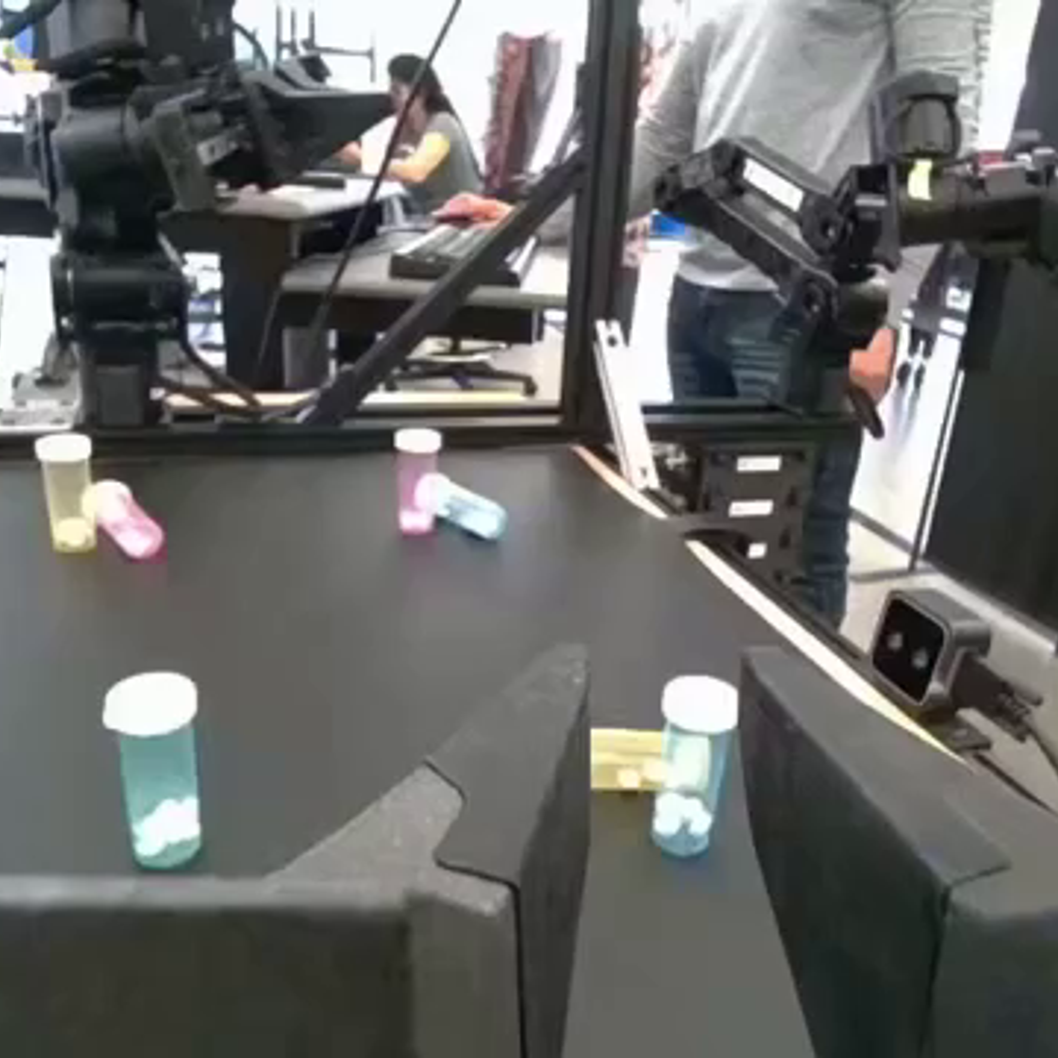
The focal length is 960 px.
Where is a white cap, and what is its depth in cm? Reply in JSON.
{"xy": [151, 700], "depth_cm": 30.3}
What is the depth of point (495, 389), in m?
0.917
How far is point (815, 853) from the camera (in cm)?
8.2
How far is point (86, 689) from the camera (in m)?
0.410
